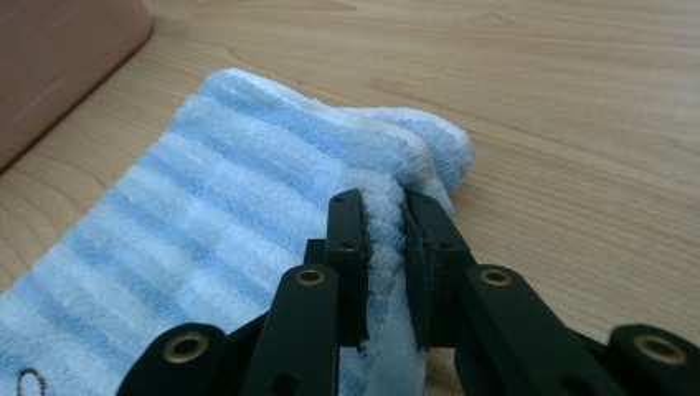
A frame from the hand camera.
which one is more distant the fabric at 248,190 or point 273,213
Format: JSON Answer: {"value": "fabric at 248,190"}
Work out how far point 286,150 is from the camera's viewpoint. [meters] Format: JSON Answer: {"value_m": 0.113}
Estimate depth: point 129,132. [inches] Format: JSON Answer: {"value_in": 7.1}
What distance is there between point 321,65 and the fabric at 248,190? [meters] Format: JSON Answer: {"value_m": 0.087}
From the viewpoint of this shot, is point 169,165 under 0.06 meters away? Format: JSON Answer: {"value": false}
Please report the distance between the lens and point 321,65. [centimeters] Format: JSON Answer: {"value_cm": 17.9}
